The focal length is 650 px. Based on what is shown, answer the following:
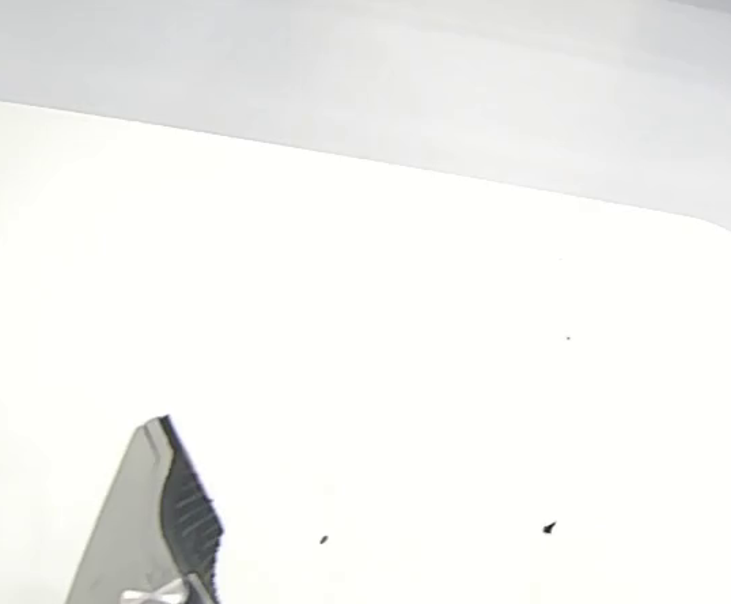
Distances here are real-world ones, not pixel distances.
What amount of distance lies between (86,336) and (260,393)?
0.287 ft

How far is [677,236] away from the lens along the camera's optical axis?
39.4cm

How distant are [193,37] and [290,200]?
1.657m

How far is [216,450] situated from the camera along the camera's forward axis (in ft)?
0.964

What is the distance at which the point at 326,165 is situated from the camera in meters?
0.434

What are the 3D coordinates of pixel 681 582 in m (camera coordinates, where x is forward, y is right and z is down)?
(0.237, 0.124, 0.115)

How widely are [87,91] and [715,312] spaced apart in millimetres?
1665

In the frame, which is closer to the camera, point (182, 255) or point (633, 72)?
point (182, 255)

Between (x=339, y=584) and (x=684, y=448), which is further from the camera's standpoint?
(x=684, y=448)

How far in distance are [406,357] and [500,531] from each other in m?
0.102

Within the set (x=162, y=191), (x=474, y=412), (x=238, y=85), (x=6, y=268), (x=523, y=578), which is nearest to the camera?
(x=523, y=578)

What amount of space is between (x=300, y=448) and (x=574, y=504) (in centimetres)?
12.1

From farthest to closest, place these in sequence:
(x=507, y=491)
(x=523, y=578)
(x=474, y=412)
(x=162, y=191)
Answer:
(x=162, y=191)
(x=474, y=412)
(x=507, y=491)
(x=523, y=578)

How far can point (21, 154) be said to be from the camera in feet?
1.441

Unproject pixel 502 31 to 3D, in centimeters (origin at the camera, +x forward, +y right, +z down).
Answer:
(200.9, 38.5, -80.0)

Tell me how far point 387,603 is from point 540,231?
23.9cm

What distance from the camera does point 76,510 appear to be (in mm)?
276

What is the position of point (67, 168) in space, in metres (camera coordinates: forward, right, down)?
(0.430, -0.170, -0.074)

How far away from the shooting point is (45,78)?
175.6cm

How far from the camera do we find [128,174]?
427 mm

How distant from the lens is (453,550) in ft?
0.836

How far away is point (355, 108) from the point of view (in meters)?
1.697

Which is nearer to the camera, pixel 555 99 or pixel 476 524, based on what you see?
pixel 476 524
